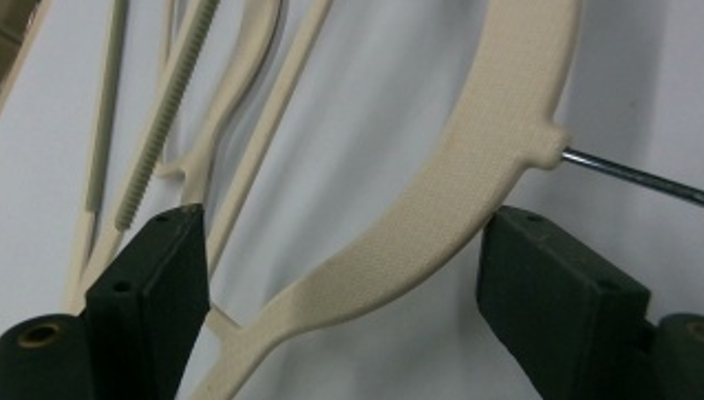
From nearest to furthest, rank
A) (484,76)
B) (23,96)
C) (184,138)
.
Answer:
(484,76)
(184,138)
(23,96)

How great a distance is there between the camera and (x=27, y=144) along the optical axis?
0.973 feet

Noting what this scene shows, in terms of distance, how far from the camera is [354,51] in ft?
0.566

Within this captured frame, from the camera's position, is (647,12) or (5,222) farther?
(5,222)

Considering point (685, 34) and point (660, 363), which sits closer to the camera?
point (660, 363)

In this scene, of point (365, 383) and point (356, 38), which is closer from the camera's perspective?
point (365, 383)

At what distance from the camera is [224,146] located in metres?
0.192

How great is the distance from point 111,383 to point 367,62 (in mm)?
131

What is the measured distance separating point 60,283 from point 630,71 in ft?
0.803

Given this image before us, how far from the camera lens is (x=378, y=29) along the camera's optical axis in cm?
17.0

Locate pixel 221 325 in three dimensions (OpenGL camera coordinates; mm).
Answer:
(-43, -42, -155)

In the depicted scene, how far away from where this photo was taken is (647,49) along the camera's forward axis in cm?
12.4

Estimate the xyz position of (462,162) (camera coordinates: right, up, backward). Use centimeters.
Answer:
(2.0, 0.7, -9.0)

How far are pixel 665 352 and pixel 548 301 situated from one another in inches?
0.67

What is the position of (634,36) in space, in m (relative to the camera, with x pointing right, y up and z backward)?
(0.070, 0.041, -0.126)

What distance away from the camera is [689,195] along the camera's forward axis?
0.359 ft

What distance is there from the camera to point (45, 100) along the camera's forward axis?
30.3 centimetres

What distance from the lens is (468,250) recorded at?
126 mm

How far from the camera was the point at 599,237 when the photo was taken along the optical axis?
4.52 inches

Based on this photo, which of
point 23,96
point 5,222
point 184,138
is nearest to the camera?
point 184,138

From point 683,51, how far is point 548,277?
7.8cm

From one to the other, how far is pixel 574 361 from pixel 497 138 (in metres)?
0.038

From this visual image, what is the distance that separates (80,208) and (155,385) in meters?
0.197
